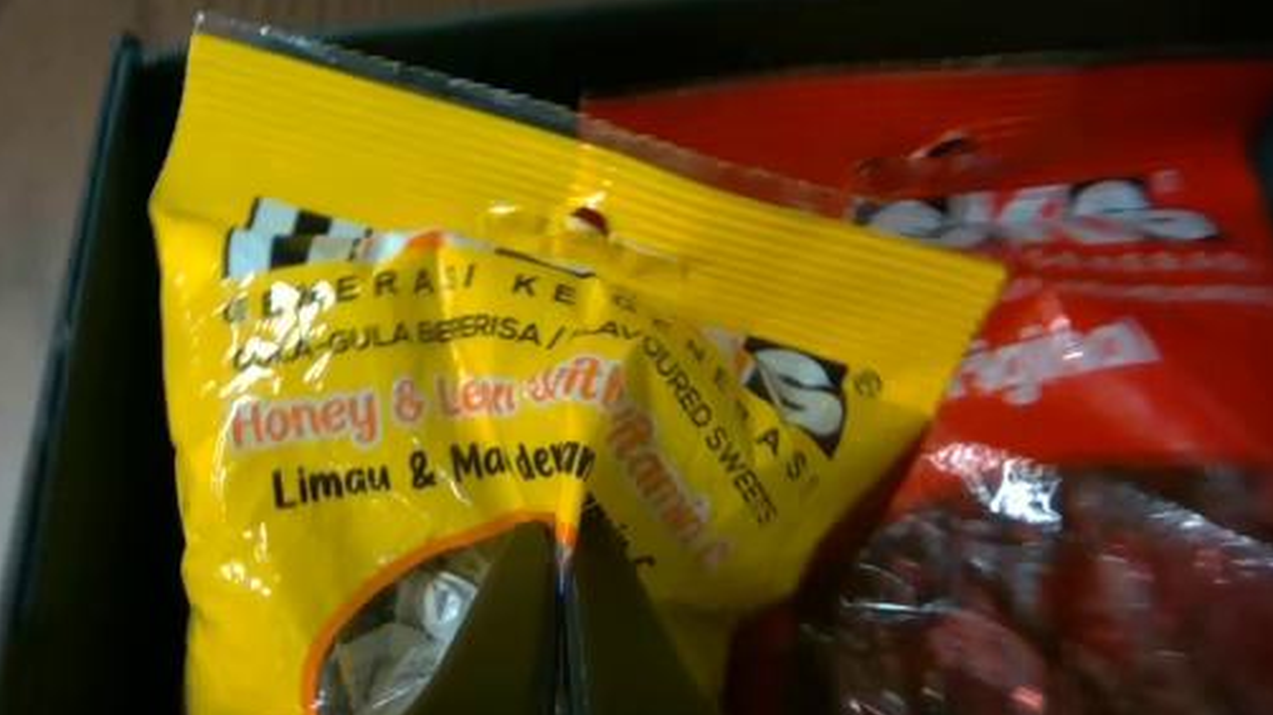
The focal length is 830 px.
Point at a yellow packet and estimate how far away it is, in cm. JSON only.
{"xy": [500, 328], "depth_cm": 9.9}
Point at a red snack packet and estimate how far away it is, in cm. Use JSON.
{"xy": [1104, 589], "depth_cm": 9.6}
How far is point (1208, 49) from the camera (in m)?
0.12
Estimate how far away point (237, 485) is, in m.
0.10
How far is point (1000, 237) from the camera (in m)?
0.12
